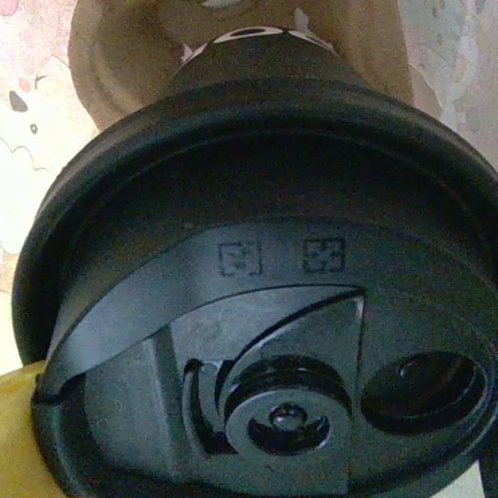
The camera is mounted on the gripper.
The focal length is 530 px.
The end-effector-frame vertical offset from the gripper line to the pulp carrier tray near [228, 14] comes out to 5 cm up.
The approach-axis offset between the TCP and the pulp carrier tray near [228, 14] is 9 cm.
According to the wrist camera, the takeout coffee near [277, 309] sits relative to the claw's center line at 3 cm up.
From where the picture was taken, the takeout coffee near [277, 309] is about 7 cm away.
